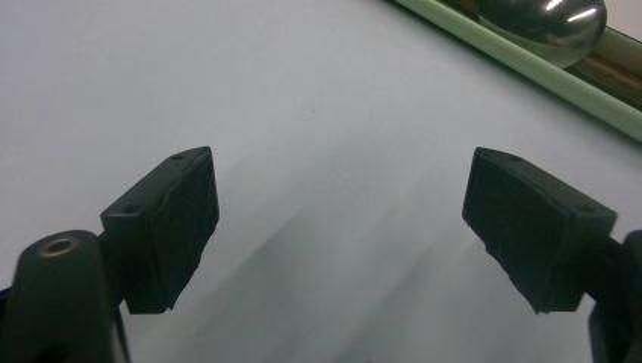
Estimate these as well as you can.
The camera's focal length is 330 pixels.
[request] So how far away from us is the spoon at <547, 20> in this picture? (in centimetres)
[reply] 14.4 cm
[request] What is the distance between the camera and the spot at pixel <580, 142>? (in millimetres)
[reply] 138 mm
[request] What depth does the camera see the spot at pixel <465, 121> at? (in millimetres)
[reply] 144 mm
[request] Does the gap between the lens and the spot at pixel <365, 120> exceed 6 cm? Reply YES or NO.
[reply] YES
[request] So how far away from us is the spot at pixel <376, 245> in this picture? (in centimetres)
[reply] 11.7 cm
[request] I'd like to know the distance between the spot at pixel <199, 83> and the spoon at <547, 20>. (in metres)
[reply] 0.160 m
